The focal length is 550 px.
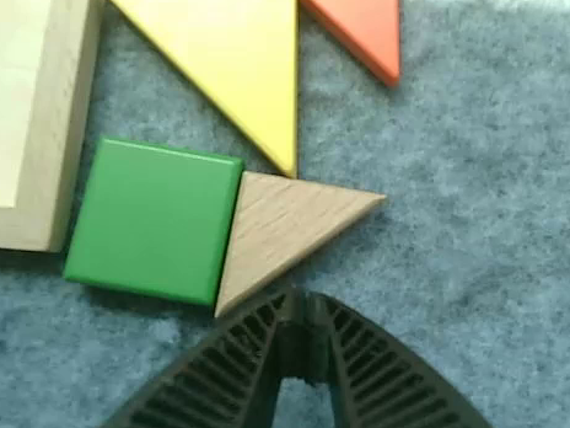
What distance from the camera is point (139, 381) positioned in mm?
136

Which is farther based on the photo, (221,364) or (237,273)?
(237,273)

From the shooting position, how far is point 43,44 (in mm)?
139

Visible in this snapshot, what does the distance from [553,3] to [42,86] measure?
0.132 metres

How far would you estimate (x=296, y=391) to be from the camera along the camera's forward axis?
13.3 cm

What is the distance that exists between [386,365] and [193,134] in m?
0.075

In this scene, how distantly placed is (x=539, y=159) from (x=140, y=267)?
10.1cm

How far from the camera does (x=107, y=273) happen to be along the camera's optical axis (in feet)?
0.429

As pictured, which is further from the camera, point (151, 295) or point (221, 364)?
point (151, 295)

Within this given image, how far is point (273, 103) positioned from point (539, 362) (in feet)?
0.294

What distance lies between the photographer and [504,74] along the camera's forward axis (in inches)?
5.51

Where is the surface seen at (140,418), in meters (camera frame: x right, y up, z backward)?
(-0.022, -0.031, -0.089)

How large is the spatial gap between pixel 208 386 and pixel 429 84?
9.2 centimetres

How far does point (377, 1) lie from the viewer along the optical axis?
0.137 meters

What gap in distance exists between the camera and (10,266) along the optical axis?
0.466 ft

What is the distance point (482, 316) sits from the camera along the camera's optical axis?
133mm

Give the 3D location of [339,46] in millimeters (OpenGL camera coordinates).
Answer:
(14, 44, -144)

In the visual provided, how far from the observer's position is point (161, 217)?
0.432ft

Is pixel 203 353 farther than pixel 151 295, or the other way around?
pixel 151 295

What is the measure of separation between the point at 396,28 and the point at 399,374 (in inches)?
3.30

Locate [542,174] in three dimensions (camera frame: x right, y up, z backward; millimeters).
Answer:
(66, 10, -136)
